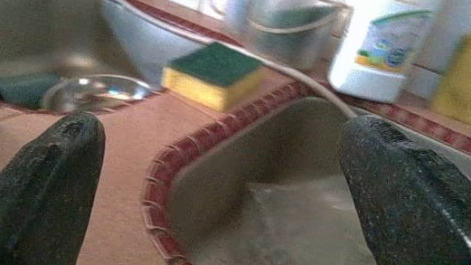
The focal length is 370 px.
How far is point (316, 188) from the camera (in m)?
0.38
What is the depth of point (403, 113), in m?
0.41
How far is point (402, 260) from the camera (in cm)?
7.3
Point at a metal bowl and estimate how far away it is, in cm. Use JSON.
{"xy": [95, 91], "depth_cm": 50.0}
